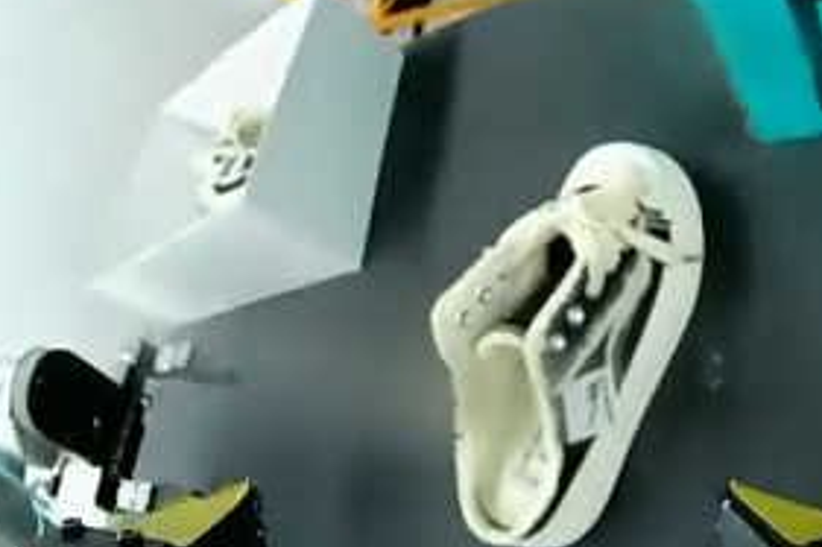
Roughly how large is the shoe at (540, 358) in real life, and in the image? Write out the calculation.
Physical size ≈ 25.0 cm
Edges: (467, 523), (636, 146)
Apparent size = sqrt((636 - 467)^2 + (523 - 146)^2) = 413 px
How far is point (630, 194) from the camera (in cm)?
34.8
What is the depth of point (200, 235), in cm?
52.5
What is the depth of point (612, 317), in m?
0.333
